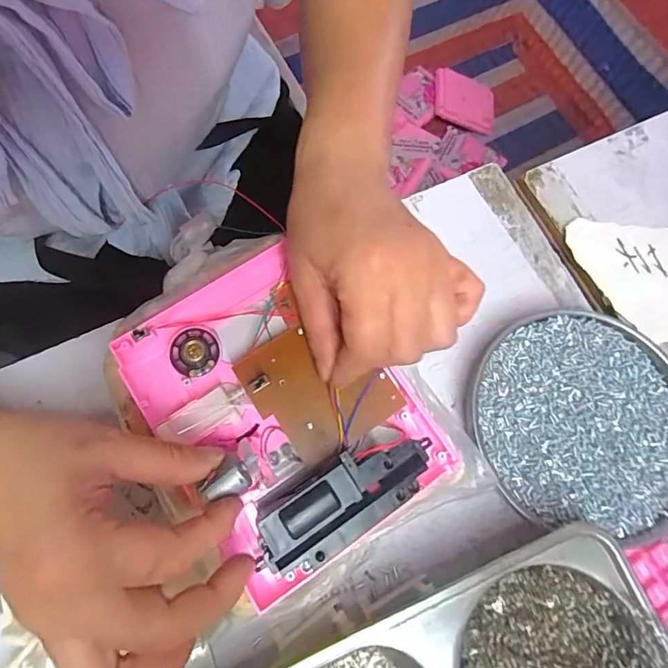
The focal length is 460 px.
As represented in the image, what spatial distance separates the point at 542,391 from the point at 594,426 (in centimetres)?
3.5

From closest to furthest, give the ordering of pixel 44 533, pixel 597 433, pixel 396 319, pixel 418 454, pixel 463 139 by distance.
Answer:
pixel 44 533
pixel 396 319
pixel 418 454
pixel 597 433
pixel 463 139

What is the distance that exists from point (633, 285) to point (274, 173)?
1.192 ft

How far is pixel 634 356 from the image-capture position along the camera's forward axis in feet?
1.040

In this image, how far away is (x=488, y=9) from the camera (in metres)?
1.214

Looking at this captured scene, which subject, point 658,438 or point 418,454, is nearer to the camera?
point 418,454

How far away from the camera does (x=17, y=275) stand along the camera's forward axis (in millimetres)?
343

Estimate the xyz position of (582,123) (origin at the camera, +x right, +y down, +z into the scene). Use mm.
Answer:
(606, -527, 1158)

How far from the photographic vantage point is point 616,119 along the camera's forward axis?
1.075 meters

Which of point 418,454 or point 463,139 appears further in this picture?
point 463,139

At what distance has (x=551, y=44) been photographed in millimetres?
1146

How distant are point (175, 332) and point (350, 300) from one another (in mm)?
113

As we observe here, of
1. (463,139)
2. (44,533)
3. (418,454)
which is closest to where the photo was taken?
(44,533)

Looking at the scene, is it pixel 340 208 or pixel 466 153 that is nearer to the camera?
pixel 340 208

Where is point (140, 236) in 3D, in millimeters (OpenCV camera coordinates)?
(-160, -81, 357)

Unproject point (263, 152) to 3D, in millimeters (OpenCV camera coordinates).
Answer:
(-84, -212, 511)

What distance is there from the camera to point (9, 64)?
184 mm

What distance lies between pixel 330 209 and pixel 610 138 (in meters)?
0.265

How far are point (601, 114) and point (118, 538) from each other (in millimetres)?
1308

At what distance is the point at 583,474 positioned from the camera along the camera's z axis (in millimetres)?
302

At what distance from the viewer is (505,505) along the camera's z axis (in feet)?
1.004

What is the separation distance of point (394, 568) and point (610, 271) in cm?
24.6

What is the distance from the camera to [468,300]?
0.250 metres
